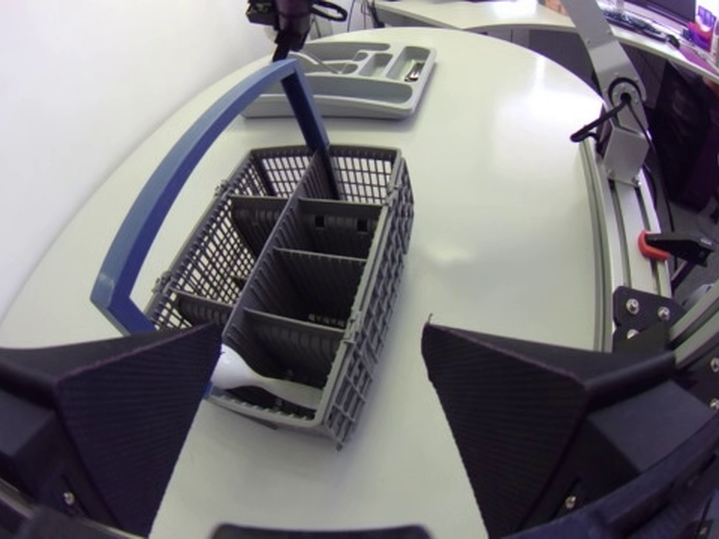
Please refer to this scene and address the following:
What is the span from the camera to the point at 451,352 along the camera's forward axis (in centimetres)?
9.1

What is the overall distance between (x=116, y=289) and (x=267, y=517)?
230mm

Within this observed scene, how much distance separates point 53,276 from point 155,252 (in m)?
0.266

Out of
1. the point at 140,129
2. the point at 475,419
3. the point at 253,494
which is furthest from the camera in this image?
the point at 140,129

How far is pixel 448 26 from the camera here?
800 millimetres

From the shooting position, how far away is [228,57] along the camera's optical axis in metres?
0.824

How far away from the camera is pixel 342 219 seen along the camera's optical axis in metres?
0.268

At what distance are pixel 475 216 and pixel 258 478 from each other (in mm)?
343

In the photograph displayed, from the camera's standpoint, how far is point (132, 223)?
117 millimetres

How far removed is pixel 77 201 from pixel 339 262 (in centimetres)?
67.6

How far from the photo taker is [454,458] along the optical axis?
0.767ft

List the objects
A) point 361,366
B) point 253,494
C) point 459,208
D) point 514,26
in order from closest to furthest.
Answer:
point 361,366, point 253,494, point 459,208, point 514,26

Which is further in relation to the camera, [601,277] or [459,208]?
[459,208]

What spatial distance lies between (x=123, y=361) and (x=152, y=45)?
0.889 metres

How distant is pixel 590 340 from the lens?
263mm

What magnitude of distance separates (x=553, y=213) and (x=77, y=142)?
33.71 inches

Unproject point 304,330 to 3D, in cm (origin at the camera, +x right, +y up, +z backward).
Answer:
(-3.3, -3.8, -20.5)

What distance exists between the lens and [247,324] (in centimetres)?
21.6

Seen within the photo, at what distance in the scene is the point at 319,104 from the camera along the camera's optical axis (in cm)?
50.3

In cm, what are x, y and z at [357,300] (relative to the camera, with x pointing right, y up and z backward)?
(-0.1, -1.8, -19.4)

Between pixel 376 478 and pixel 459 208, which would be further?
pixel 459 208

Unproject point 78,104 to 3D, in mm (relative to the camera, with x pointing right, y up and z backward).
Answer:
(-580, 341, -464)

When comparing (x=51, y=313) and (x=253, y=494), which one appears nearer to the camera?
(x=253, y=494)
